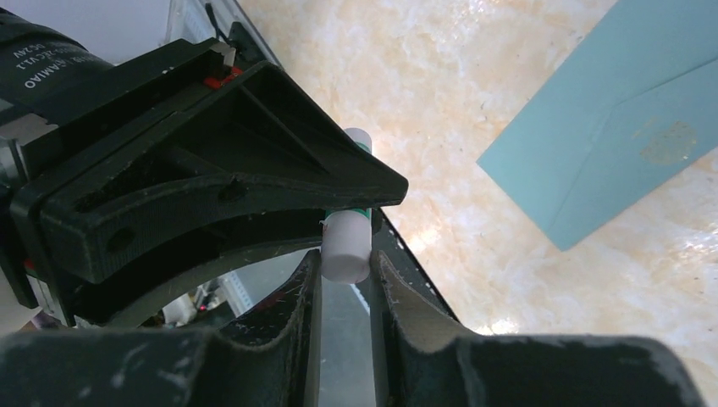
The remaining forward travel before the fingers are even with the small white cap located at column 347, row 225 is 0.6 cm.
